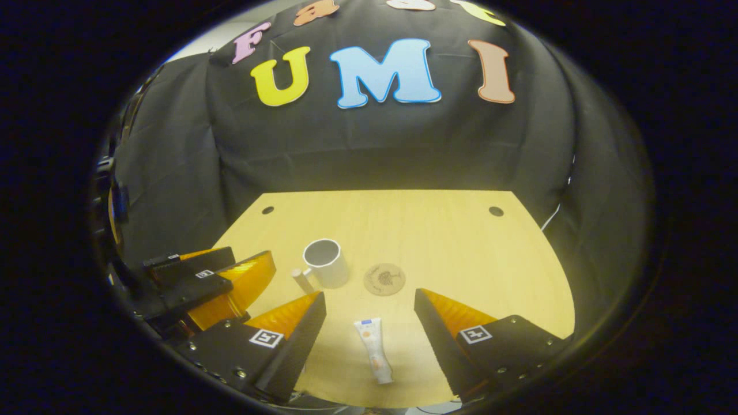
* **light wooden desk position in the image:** 438,242
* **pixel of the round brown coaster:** 384,279
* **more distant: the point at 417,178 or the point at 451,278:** point at 417,178
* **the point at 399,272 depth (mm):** 364
